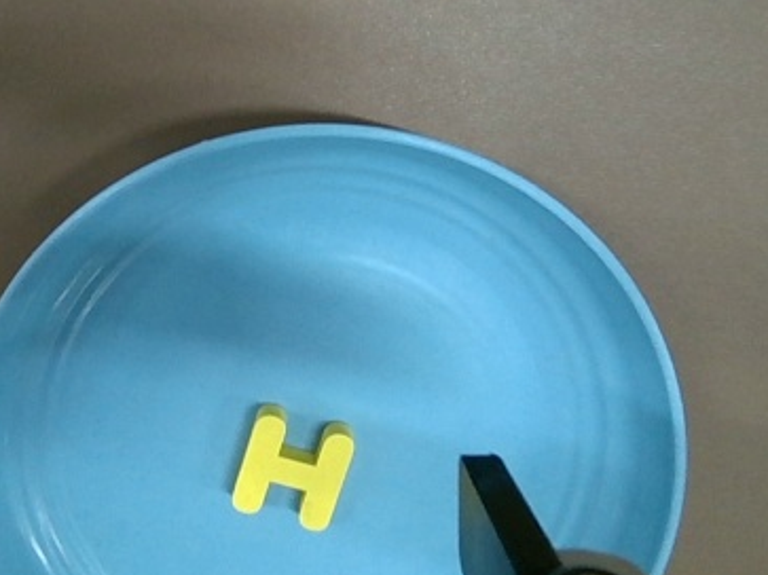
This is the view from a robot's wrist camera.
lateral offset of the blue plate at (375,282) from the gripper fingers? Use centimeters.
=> Best guess: 4.0 centimetres to the right.
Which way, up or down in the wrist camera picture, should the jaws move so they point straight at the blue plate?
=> Should be up.
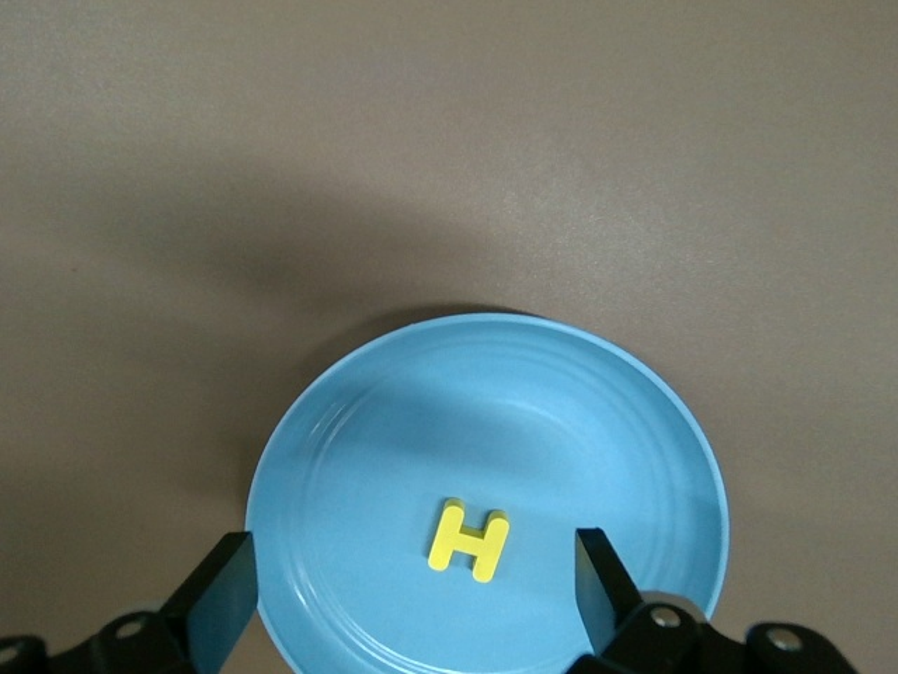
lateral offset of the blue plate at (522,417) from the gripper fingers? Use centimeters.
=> Best guess: 4.1 centimetres to the right.
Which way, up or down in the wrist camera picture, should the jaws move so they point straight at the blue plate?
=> Should be up.
